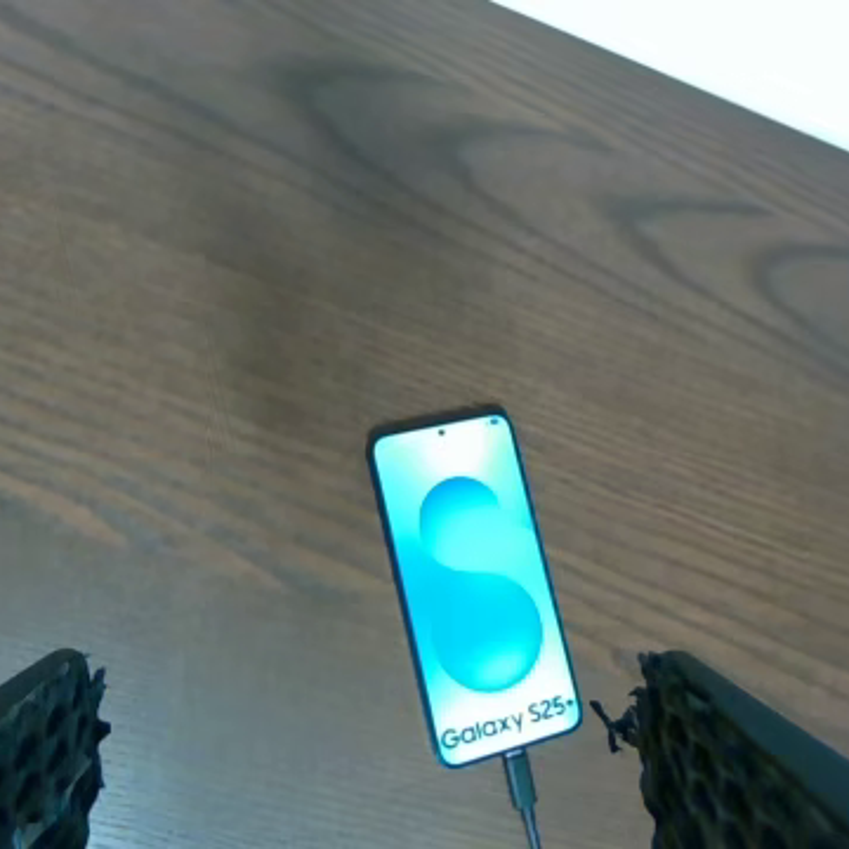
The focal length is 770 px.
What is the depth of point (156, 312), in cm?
36.3
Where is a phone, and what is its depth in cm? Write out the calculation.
Position in the image: (494, 673)
Opposite edges: (434, 413), (511, 748)
Size in the image = √((511 - 434)² + (748 - 413)²) = 344 px
Real size ≈ 16.2 cm
Depth = focal length · real size / size in the image = 770 · 16.2 / 344 = 36.3 cm
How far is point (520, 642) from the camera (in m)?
0.363
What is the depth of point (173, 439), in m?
0.353
